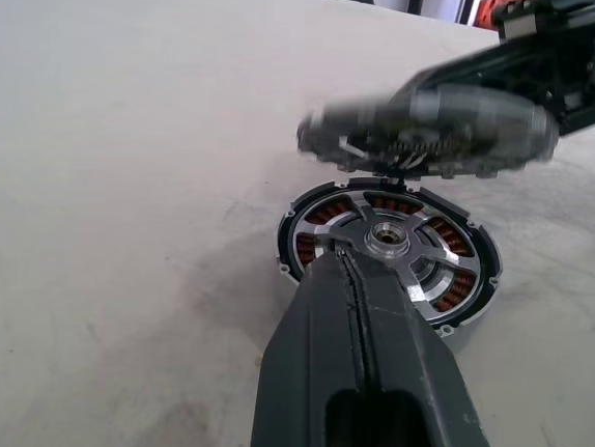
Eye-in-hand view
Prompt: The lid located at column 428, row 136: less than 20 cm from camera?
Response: Yes

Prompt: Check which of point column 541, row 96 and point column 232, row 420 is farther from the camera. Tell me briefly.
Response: Point column 541, row 96, by depth.

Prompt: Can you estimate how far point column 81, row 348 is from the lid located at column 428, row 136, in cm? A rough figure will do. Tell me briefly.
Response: About 16 cm apart.

